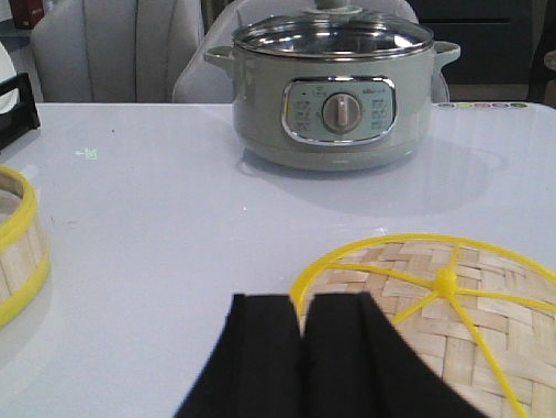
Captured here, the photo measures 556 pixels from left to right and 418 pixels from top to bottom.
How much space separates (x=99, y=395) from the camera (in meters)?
0.342

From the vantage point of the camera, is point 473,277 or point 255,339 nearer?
point 255,339

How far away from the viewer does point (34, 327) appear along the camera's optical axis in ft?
1.314

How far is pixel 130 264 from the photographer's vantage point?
1.538 ft

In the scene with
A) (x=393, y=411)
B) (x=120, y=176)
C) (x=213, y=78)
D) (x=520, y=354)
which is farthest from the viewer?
(x=213, y=78)

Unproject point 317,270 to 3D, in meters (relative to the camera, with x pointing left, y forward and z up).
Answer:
(-0.030, 0.421, -0.047)

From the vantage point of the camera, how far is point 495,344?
32.3 cm

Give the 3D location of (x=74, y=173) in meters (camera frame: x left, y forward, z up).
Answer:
(0.238, 0.644, 0.042)

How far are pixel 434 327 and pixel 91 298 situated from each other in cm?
25.8

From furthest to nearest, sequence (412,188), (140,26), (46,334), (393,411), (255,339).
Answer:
1. (140,26)
2. (412,188)
3. (46,334)
4. (255,339)
5. (393,411)

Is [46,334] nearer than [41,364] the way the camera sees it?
No

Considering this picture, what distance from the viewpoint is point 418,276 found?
0.379m

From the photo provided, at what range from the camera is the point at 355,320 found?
0.103m

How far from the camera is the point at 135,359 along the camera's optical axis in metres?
0.369

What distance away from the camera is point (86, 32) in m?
1.492

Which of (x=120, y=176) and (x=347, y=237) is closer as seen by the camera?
(x=347, y=237)

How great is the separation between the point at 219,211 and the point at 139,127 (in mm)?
298

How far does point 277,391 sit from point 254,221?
450 millimetres

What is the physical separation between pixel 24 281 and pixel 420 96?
43.0 cm

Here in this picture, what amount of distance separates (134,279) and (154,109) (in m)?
0.468

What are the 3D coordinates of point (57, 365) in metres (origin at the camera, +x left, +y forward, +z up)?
(0.144, 0.366, -0.102)

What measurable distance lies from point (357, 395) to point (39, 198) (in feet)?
1.871

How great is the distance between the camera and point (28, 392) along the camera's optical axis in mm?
346
